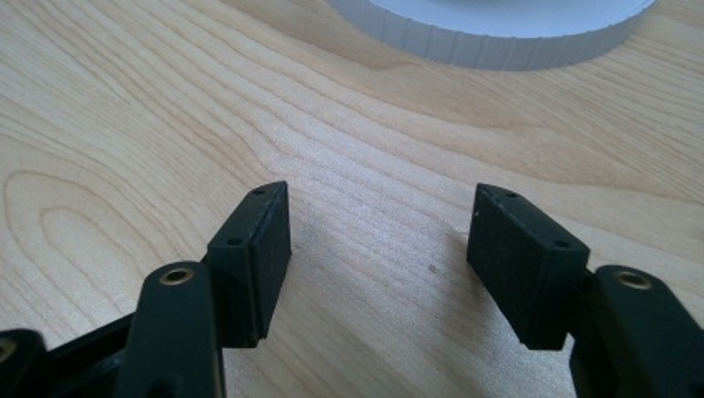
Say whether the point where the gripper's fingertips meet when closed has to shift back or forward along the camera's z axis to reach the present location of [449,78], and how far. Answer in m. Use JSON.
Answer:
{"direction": "forward", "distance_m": 0.031}

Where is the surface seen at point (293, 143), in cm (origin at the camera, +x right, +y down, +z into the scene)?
(-2.0, -1.9, 12.7)

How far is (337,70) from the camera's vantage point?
0.145 metres

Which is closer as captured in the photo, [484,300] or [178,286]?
[178,286]

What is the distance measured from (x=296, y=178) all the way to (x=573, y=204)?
0.091 m

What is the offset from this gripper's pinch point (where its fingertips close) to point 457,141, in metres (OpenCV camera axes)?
(0.029, -0.027, 0.016)

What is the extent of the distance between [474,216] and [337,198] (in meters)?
0.044

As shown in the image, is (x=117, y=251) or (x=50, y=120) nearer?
(x=117, y=251)

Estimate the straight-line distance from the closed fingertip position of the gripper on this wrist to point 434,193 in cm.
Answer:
2.1

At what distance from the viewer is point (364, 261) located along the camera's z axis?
0.348 feet

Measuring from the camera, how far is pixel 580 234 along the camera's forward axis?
11.1cm

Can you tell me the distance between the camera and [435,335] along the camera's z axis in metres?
0.096

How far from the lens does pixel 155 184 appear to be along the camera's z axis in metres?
0.119

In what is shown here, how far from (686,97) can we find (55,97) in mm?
245

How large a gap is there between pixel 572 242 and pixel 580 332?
0.016 meters

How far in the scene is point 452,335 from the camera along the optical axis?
0.315 ft

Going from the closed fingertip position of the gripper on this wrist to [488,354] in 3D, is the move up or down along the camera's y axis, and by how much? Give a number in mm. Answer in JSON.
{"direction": "down", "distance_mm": 34}

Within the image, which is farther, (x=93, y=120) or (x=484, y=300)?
(x=93, y=120)

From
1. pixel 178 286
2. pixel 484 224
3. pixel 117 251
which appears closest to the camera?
pixel 178 286

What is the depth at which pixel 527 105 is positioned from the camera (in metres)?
0.137

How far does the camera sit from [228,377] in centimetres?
9.1

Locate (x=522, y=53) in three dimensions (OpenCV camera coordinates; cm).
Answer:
(6.6, -5.6, 13.9)

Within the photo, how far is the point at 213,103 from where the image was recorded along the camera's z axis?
0.447ft

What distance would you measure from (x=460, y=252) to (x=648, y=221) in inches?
2.44

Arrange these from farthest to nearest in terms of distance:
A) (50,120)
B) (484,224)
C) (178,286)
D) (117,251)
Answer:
1. (50,120)
2. (117,251)
3. (484,224)
4. (178,286)

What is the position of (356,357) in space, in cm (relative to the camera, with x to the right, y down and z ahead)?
(0.1, 4.1, 9.3)

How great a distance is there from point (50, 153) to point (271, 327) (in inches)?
4.00
